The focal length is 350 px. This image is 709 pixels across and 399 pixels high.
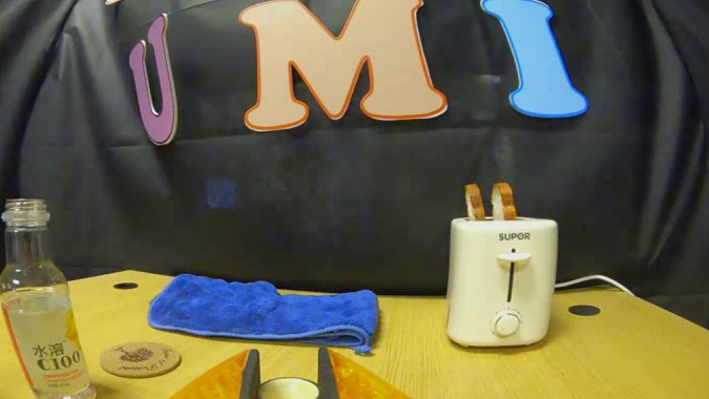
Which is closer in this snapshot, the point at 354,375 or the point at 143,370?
the point at 354,375

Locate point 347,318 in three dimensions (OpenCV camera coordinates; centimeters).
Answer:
(-0.5, 18.0, 42.5)

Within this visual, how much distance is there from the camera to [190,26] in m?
0.642

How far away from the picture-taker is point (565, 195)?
1.777 ft

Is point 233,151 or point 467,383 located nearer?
point 467,383

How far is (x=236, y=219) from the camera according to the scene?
663 millimetres

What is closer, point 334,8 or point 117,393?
point 117,393

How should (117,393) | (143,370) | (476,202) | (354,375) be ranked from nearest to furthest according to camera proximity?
(354,375) → (117,393) → (143,370) → (476,202)

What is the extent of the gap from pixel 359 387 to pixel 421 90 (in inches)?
23.16

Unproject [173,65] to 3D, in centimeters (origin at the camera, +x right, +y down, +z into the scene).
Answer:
(-40.5, -36.4, 64.9)

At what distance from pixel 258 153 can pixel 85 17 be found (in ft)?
2.919

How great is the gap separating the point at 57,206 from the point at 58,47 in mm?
628

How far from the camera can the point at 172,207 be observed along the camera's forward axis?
2.223 feet

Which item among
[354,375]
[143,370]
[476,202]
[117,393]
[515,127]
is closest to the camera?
[354,375]

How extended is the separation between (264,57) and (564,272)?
30.33 inches

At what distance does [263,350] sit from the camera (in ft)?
1.198

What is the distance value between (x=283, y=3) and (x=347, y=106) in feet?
1.036

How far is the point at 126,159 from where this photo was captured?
0.678 meters

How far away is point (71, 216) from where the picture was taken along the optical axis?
706mm

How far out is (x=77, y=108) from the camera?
674 mm

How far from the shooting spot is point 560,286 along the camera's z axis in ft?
1.843

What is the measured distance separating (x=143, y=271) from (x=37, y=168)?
1.683 feet

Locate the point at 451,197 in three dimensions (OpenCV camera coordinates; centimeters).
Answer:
(17.7, -0.4, 59.8)
